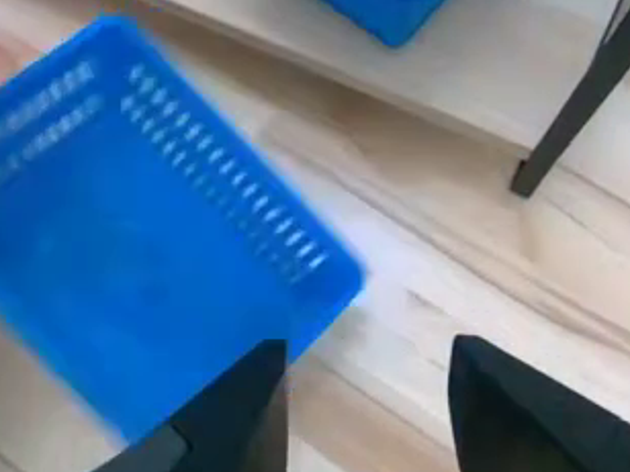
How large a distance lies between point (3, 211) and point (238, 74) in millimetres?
142

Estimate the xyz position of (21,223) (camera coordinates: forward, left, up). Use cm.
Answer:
(29.2, 12.9, 0.5)

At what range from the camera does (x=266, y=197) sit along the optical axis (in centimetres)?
28.9

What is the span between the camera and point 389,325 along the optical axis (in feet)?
1.033

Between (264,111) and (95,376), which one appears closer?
(95,376)

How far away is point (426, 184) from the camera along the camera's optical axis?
1.098ft

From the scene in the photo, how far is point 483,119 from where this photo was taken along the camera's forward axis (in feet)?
0.964

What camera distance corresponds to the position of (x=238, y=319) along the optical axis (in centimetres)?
31.0

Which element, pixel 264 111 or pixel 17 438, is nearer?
pixel 17 438

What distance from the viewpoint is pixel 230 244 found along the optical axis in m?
0.316

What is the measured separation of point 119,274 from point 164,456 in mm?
248

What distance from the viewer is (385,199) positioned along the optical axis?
1.096ft

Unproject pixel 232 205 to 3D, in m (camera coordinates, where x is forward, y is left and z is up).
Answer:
(0.310, 0.038, 0.014)

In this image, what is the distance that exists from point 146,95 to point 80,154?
0.133 feet

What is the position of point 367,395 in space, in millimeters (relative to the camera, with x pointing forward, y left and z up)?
(306, -24, -74)

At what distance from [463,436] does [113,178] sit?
0.247 meters

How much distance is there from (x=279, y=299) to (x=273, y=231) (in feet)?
0.113

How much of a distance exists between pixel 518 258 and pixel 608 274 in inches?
1.66

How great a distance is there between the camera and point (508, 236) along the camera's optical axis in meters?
0.323

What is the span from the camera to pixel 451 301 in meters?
0.316

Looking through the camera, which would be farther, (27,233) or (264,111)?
(264,111)
